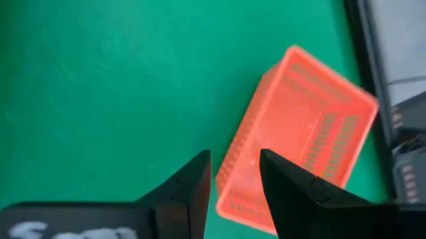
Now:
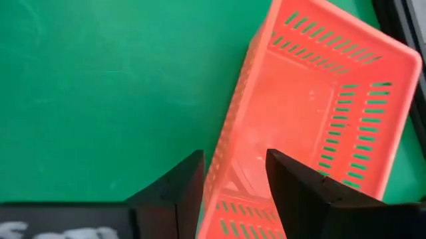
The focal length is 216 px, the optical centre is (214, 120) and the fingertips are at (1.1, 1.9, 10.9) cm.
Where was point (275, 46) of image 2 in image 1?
[283, 84]
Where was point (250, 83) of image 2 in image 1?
[263, 109]
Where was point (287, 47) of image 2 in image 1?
[292, 85]
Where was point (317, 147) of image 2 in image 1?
[304, 153]
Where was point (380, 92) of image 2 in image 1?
[348, 124]
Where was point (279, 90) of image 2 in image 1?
[281, 112]
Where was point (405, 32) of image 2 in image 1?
[375, 84]
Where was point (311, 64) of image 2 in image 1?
[307, 97]
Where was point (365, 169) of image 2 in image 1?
[334, 170]
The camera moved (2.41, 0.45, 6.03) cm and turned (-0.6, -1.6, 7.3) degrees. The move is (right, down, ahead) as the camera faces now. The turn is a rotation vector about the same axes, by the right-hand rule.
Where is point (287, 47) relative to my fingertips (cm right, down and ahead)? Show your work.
In image 1: (292, 85)
Lens distortion: small
With the camera's turn undone = (292, 85) rotated by (0.6, 1.6, -7.3) degrees = (294, 72)
Disparity in y = 72 − 47 = 25 px
Pixels from centre = 72 − 120 = -48 px
Depth = (focal length × move down − pixels from centre × move ahead) / disparity = (216 × 0.45 − (-48) × 6.03) / 25 = (97.2 − (-289.44)) / 25 = 386.64 / 25 = 15.5 cm
Right of the camera = (x − centre x) × depth / focal length = (287 − 214) × 15.5 / 216 = 5.2 cm
Down from the camera = (y − centre y) × depth / focal length = (47 − 120) × 15.5 / 216 = -5.2 cm
From the fingertips = (right, down, depth) − fingertips = (5.2, -5.2, 15.5) − (1.1, 1.9, 10.9) = (4.1, -7.1, 4.6) cm
Between the fingers? no
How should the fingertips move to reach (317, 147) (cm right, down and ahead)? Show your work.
In image 1: (304, 153)
Lens distortion: small
With the camera's turn undone = (304, 153) rotated by (0.6, 1.6, -7.3) degrees = (314, 139)
Disparity in y = 139 − 147 = -8 px, too small to triangulate
Depth ≈ 17.9 cm
Right of the camera = (x − centre x) × depth / focal length = (317 − 214) × 17.9 / 216 = 8.5 cm
Down from the camera = (y − centre y) × depth / focal length = (147 − 120) × 17.9 / 216 = 2.2 cm
From the fingertips = (right, down, depth) − fingertips = (8.5, 2.2, 17.9) − (1.1, 1.9, 10.9) = (7.4, 0.3, 7.0) cm
Between the fingers? no
